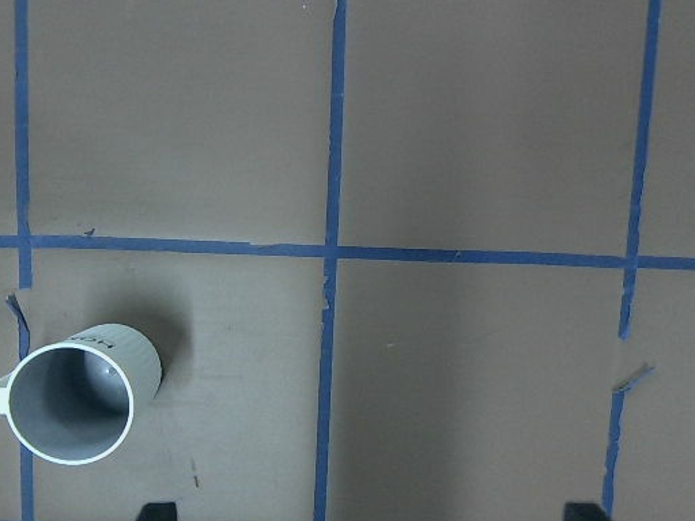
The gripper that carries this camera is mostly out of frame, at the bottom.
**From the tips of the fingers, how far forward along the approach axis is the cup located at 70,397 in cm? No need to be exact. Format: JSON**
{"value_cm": 33}

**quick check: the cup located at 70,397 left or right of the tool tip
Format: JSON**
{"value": "left"}

